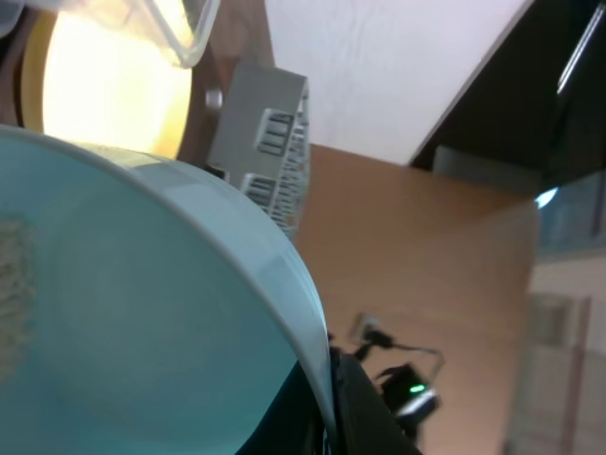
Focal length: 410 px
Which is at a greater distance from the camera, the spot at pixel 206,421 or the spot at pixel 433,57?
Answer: spot at pixel 433,57
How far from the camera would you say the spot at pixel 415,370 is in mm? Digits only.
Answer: 551
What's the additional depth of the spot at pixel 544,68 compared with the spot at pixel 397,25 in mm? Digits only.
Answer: 151
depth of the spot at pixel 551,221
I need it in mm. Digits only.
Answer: 2838
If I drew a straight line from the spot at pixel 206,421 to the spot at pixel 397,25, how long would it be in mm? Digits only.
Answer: 639
